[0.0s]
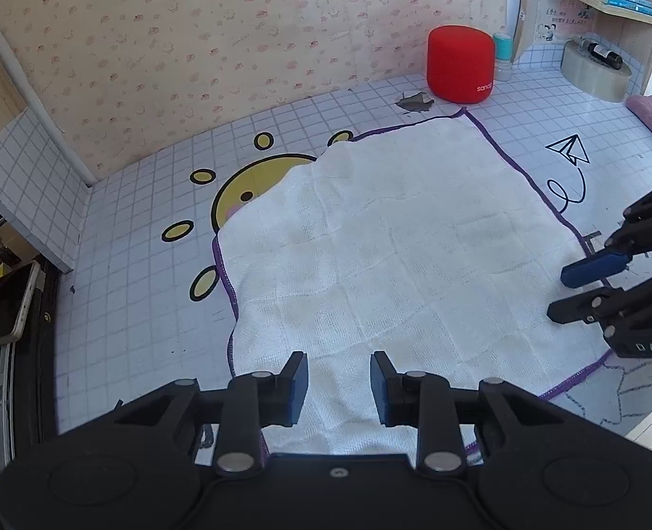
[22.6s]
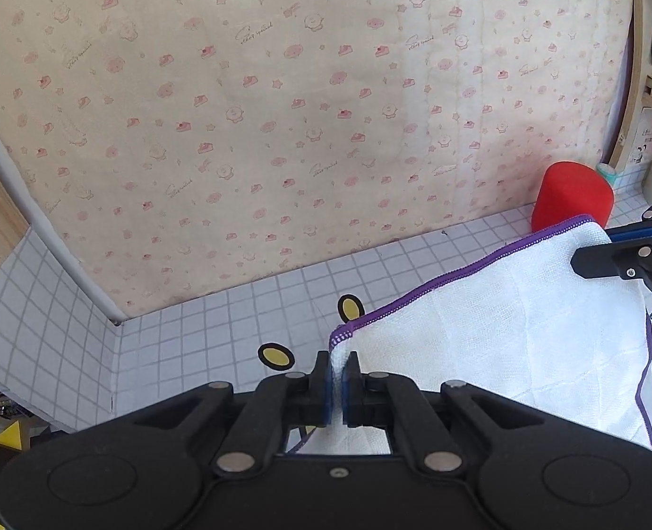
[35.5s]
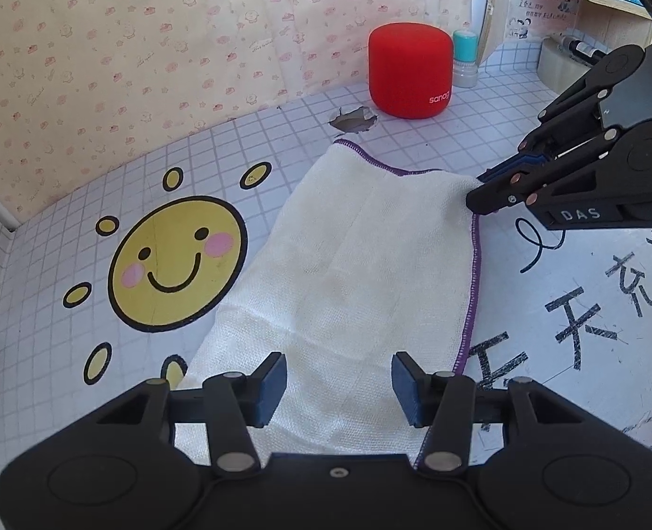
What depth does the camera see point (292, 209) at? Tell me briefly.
Estimated at 0.232 m.
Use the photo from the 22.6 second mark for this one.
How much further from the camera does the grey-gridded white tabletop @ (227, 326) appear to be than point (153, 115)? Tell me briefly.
Estimated 0.108 m.
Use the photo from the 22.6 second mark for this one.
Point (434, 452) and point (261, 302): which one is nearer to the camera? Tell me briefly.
The closer one is point (434, 452).
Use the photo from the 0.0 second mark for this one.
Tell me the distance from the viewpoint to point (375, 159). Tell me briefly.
Its depth is about 0.306 m.
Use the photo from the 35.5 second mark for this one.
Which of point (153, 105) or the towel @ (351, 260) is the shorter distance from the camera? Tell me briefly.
The towel @ (351, 260) is the nearer one.
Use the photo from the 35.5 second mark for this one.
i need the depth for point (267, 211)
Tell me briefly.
Roughly 0.255 m from the viewpoint.
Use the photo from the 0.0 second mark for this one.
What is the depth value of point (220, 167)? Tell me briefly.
It's roughly 0.340 m from the lens.
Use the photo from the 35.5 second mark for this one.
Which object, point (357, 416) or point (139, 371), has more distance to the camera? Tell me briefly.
That would be point (139, 371).
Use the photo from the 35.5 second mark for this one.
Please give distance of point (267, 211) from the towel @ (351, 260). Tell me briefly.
Approximately 0.081 m.
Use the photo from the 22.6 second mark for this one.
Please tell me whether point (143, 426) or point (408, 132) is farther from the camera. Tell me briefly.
Probably point (408, 132).
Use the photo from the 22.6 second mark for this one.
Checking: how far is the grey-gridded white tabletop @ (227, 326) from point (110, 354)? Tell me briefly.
Around 0.127 m.
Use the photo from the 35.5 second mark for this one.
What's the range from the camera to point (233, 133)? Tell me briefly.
I'd estimate 0.319 m.
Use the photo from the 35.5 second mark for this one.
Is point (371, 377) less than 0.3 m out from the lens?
yes
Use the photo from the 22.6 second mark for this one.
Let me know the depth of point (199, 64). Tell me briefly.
Close to 0.179 m.
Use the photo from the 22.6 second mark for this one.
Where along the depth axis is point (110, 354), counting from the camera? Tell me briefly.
0.288 m, roughly.
